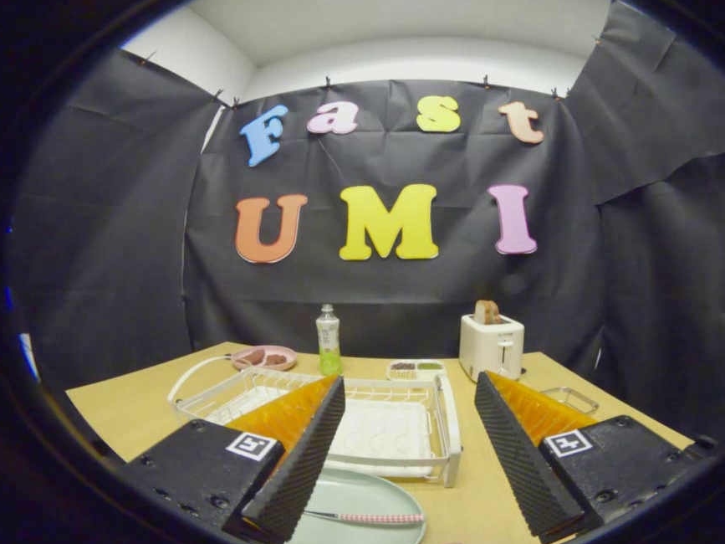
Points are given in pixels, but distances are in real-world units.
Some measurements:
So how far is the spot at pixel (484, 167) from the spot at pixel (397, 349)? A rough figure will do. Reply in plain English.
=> It comes to 87 cm.
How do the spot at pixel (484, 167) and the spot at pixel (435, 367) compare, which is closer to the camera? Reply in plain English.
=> That would be the spot at pixel (435, 367).
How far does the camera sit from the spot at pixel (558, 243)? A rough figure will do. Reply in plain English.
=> The camera is 85 cm from the spot at pixel (558, 243).
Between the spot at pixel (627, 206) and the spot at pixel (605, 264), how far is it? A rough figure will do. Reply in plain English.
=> Approximately 31 cm.
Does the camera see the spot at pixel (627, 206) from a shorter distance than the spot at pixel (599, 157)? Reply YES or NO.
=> YES
